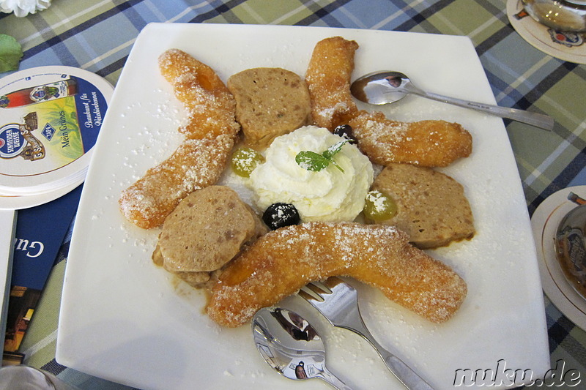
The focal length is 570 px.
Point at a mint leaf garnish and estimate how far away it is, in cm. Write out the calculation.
Pixel: (319, 159)
Endpoints: (297, 163), (347, 141)
Apparent size = sqrt((347 - 297)^2 + (163 - 141)^2) = 55 px
True size: about 3.3 cm
Distance from the camera = focal length * true size / apparent size = 570 * 3.3 / 55 = 34.2 cm
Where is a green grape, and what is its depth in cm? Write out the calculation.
Pixel: (379, 206)
Endpoints: (366, 201), (396, 213)
Apparent size = sqrt((396 - 366)^2 + (213 - 201)^2) = 32 px
True size: about 2.0 cm
Distance from the camera = focal length * true size / apparent size = 570 * 2.0 / 32 = 35.6 cm
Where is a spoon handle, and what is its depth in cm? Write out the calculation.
Pixel: (497, 110)
Endpoints: (417, 93), (553, 124)
Apparent size = sqrt((553 - 417)^2 + (124 - 93)^2) = 139 px
True size: about 10.1 cm
Distance from the camera = focal length * true size / apparent size = 570 * 10.1 / 139 = 41.4 cm
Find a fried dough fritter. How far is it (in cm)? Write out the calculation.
Pixel: (328, 260)
Endpoints: (220, 275), (458, 275)
Apparent size = 458 - 220 = 238 px
True size: about 13.9 cm
Distance from the camera = focal length * true size / apparent size = 570 * 13.9 / 238 = 33.3 cm
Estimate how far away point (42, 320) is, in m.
0.358
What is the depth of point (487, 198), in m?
0.373
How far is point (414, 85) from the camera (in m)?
0.424
